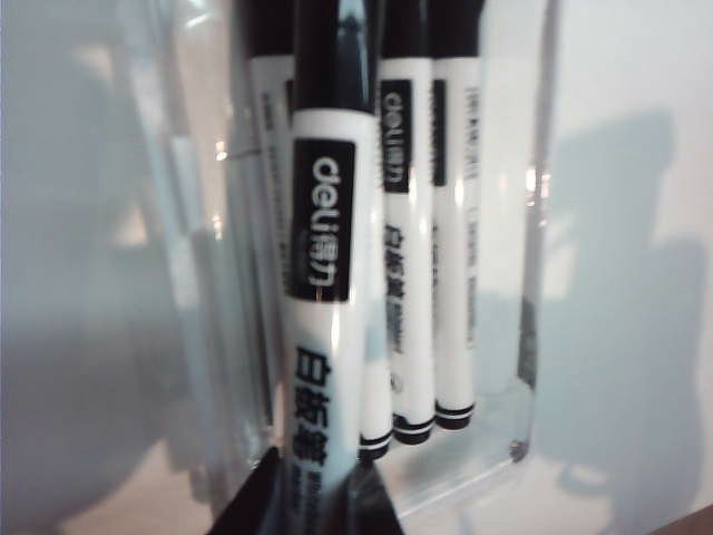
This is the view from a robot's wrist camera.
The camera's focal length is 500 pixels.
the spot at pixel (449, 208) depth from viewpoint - 14cm.
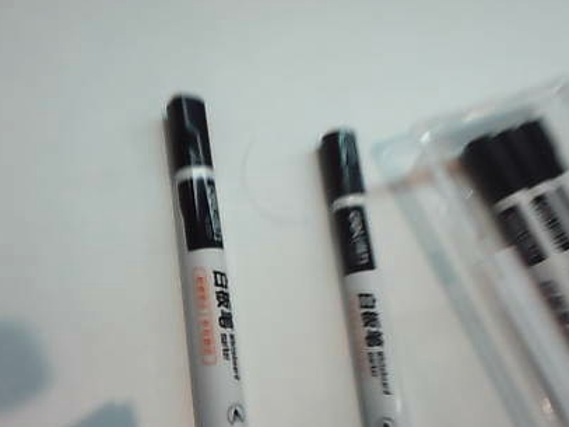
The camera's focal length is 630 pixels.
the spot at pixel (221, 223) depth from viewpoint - 24cm.
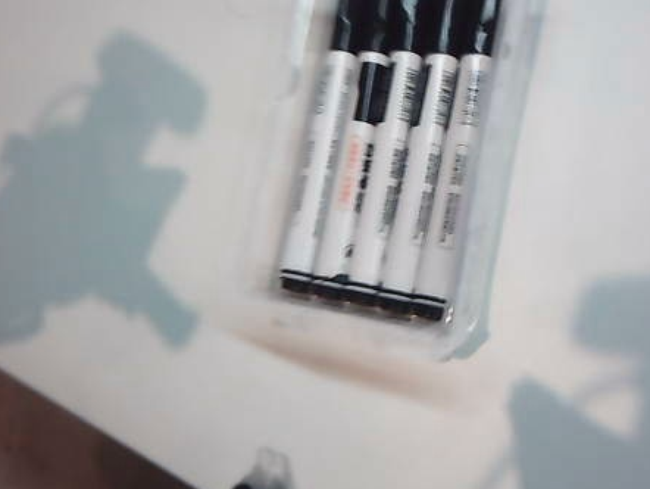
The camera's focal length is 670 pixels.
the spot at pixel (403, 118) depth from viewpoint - 29cm.
